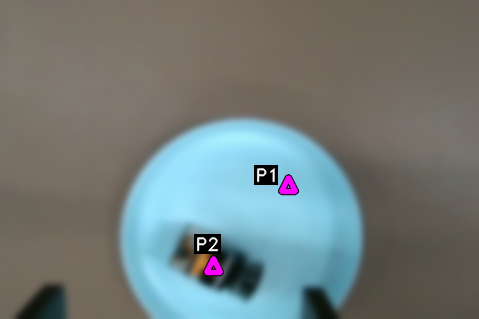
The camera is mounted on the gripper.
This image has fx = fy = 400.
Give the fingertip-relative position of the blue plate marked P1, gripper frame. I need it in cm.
Right: 7.4 cm, up: 2.6 cm, forward: 16.1 cm
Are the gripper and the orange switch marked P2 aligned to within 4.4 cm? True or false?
True
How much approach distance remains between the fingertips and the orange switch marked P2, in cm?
12.8 cm
